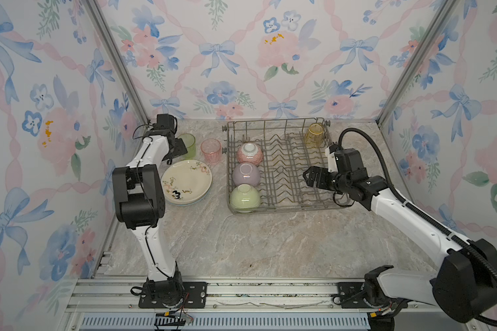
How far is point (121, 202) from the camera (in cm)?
53.4
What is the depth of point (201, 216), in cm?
91.6
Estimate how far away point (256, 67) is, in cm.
104.3
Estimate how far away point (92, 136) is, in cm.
85.0
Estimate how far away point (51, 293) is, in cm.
67.3
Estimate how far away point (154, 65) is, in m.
1.028
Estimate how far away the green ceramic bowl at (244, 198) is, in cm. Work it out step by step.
Real size: about 10.7 cm
Endpoints: (244, 183), (244, 213)
Size in pixels = 213 - 183 = 30 px
Focal length: about 250 px
Depth = focal length * real size / size in pixels = 250 * 10.7 / 30 = 89.2 cm
